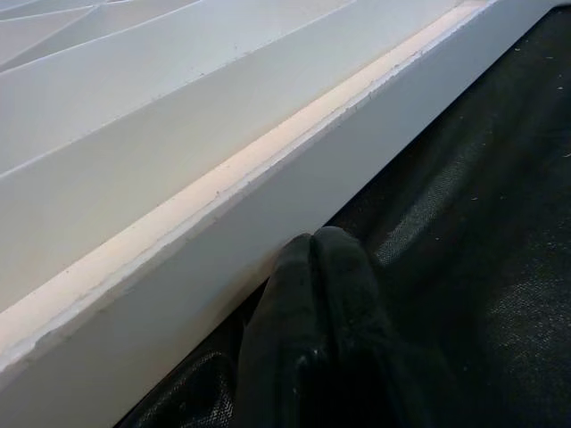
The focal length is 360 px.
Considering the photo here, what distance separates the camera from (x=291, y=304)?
0.06m

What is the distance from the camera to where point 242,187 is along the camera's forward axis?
0.07 metres

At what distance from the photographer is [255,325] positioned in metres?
0.06

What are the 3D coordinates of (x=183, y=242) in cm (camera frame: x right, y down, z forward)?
(-1.9, 0.6, 6.6)

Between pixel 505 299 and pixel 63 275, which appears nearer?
pixel 63 275

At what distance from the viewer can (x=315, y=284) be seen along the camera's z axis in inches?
2.71

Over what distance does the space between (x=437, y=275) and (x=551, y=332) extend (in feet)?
0.09

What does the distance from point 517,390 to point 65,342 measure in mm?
89

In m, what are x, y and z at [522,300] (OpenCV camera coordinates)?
(0.059, 0.023, 0.090)

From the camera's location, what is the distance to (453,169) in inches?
4.81

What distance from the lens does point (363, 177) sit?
113 mm

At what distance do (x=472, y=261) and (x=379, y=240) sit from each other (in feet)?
0.08

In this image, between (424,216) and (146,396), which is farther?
(424,216)

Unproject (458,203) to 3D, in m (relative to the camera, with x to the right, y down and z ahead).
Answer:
(0.054, -0.001, 0.114)

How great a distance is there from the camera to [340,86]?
96 millimetres

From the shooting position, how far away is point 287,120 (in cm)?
8.8

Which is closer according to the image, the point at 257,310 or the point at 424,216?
the point at 257,310

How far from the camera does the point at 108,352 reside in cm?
6.6

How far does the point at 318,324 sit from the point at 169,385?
4.3cm

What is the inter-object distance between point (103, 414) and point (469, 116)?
149 mm
